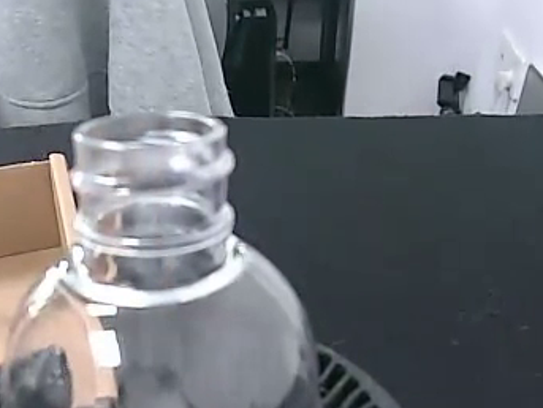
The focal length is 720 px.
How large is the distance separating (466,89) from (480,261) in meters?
0.773

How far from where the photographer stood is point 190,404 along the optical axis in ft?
0.310

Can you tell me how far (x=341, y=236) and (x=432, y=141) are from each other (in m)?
0.096

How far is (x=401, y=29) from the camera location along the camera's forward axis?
1049 mm

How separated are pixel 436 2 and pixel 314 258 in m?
0.769

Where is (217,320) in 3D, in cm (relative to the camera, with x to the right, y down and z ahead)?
(-0.7, 1.6, 9.8)

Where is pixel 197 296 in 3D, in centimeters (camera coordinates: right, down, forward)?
(-1.0, 1.3, 9.7)

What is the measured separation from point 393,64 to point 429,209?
29.81 inches

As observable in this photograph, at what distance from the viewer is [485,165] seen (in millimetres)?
387

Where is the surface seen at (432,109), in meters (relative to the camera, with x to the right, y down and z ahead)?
(0.230, -0.135, 1.093)

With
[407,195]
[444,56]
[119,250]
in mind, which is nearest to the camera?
[119,250]

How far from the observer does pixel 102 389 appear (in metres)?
0.094

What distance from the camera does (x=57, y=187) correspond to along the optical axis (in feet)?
0.965

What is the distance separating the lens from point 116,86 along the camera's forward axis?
52.6cm

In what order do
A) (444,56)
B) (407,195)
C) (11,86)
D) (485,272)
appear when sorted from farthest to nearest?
(444,56), (11,86), (407,195), (485,272)

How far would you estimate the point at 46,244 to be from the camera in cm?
33.5

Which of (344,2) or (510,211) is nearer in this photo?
(510,211)

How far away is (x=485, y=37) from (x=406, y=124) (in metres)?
0.645

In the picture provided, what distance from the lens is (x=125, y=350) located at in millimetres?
94

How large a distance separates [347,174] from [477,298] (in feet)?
0.333

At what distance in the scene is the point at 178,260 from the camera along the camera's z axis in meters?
0.097

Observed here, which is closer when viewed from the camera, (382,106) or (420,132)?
(420,132)
